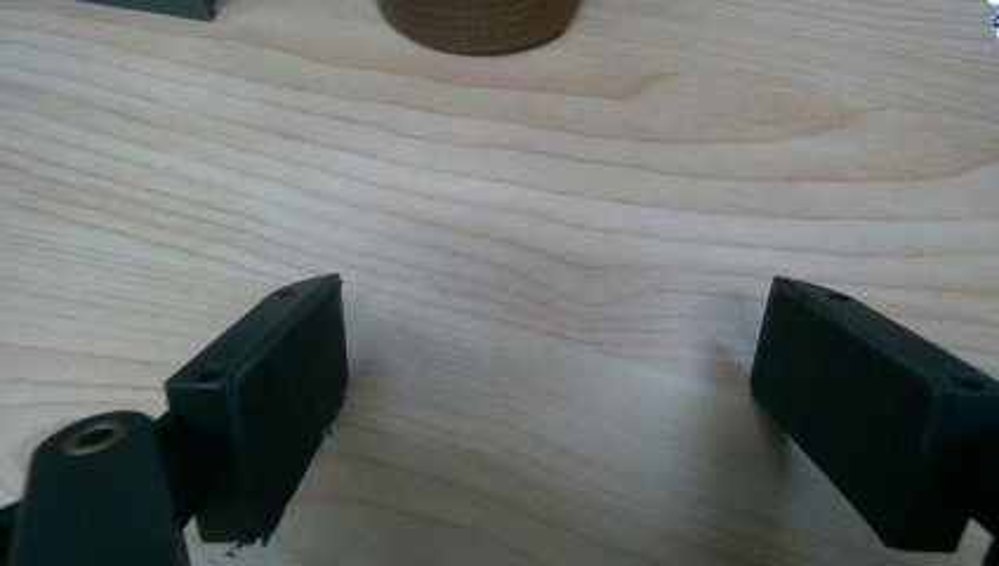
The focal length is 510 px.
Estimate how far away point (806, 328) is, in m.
0.076
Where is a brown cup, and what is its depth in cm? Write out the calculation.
Pixel: (460, 27)
Edge pixels: (394, 27), (564, 27)
Span in the image = 564 - 394 = 170 px
True span ≈ 4.8 cm
Depth = focal length × true span / span in the image = 510 × 4.8 / 170 = 14.4 cm
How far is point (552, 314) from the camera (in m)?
0.108
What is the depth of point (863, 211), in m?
0.120
